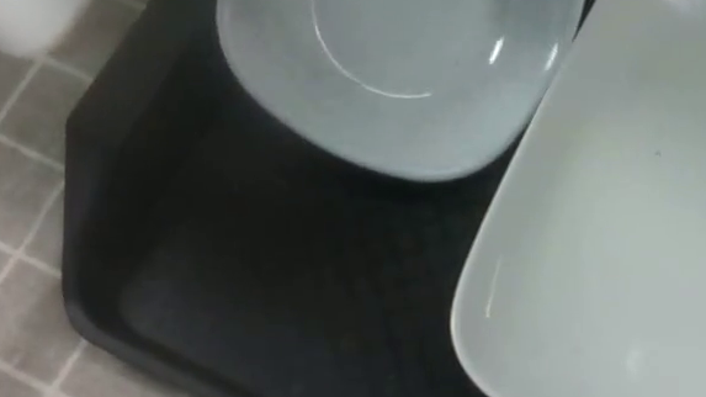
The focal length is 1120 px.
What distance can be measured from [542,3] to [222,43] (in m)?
0.124

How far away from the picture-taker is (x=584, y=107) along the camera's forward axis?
425mm

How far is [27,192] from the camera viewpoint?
1.585ft

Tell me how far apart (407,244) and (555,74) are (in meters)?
0.086

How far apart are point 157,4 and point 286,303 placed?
13.4 centimetres

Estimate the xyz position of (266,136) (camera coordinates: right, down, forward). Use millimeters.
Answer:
(-34, -25, 464)

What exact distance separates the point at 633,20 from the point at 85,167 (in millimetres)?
219

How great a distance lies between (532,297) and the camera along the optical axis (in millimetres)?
399

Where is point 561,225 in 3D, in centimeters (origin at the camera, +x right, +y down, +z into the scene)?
(7.7, 1.0, 41.0)

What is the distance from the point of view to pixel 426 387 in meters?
0.404

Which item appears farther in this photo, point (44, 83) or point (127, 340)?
point (44, 83)

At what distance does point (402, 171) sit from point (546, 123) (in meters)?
0.058

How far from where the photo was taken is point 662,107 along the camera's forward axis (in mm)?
420

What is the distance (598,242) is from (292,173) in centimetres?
12.6

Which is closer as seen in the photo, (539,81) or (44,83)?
(539,81)

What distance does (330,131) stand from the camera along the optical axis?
0.430m

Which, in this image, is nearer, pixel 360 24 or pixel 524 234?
pixel 524 234

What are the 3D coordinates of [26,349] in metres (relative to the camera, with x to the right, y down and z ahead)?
(-0.122, 0.058, 0.453)

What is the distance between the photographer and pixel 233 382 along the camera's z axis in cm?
42.4

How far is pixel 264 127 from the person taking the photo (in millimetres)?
466

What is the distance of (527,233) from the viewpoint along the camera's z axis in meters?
0.408
